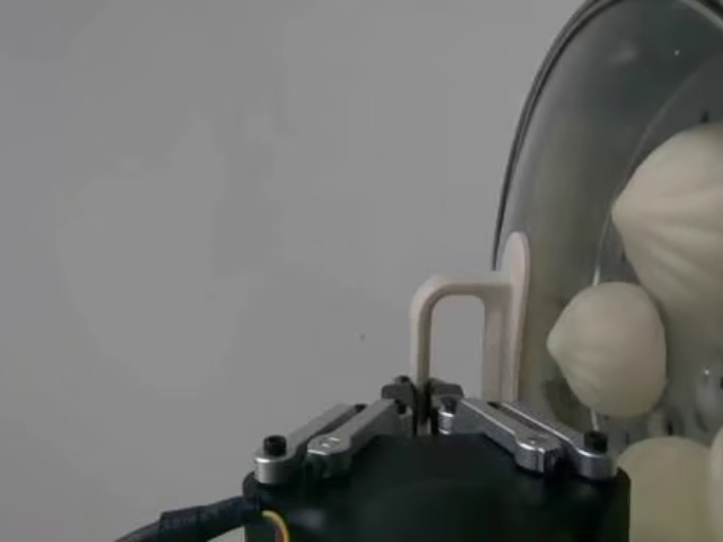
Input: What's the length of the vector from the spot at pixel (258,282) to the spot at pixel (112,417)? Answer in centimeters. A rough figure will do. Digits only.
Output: 23
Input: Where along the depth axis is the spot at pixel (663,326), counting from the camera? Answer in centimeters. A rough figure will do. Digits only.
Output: 24
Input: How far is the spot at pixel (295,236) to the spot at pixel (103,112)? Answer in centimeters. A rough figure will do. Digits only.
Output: 23
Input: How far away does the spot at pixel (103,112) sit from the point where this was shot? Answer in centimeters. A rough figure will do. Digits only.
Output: 51
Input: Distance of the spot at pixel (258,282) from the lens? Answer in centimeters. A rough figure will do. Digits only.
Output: 52
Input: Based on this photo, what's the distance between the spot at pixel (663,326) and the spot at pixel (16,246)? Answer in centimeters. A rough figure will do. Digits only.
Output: 60
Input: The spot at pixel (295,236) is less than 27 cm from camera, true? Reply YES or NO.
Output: NO.
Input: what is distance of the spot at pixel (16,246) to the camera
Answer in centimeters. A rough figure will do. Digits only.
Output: 53
